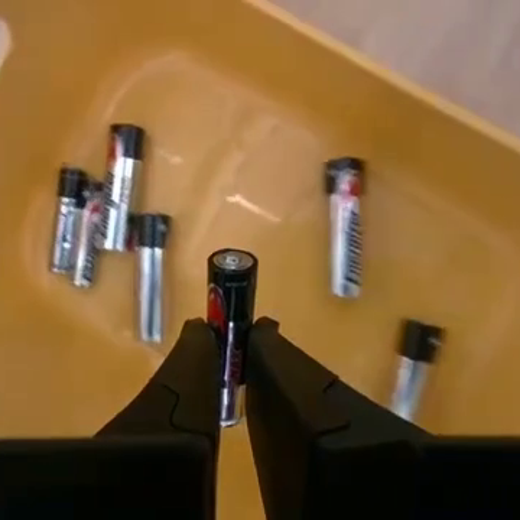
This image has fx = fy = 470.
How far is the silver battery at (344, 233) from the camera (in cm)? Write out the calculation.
True size ≈ 5.2 cm
Edges: (344, 158), (344, 296)
Size in the image = 296 − 158 = 138 px
Depth = focal length × true size / size in the image = 470 × 5.2 / 138 = 17.7 cm
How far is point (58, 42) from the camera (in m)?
0.167
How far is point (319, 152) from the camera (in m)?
0.185
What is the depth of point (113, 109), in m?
0.201
